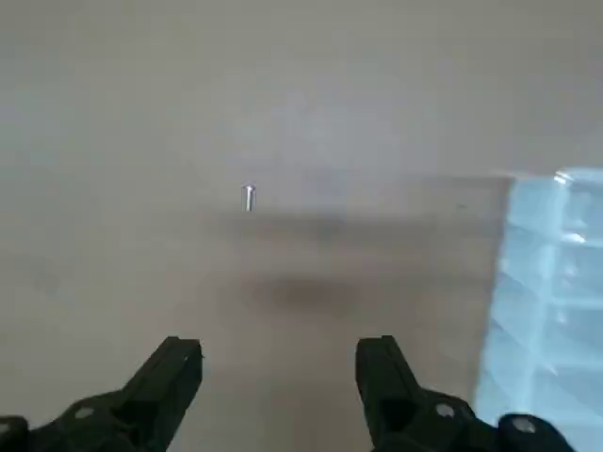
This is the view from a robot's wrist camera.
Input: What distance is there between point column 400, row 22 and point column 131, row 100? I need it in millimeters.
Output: 306 mm
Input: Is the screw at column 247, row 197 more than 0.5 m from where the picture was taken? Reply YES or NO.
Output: NO
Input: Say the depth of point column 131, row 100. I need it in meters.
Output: 0.403 m
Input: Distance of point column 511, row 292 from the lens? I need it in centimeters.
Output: 38.4 cm
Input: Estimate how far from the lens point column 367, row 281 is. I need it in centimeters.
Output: 42.3 cm
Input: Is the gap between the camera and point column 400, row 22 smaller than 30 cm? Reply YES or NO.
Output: NO
